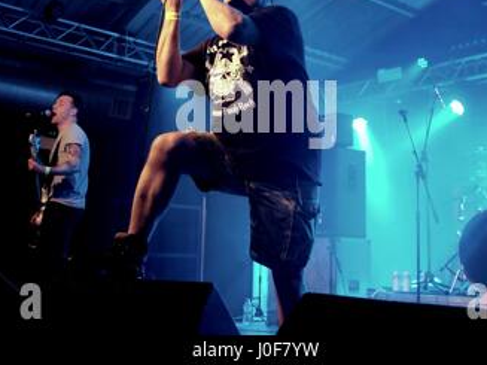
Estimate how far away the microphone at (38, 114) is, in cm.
609.0
